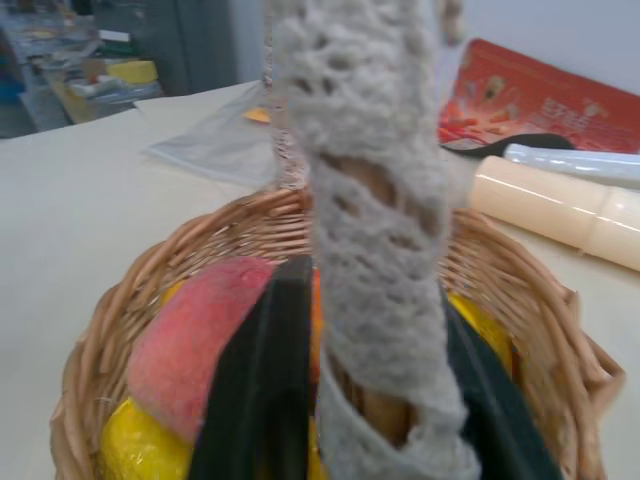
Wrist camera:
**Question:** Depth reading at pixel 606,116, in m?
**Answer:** 0.495

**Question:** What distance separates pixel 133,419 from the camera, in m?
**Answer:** 0.141

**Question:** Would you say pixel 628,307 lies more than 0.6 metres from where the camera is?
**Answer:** No

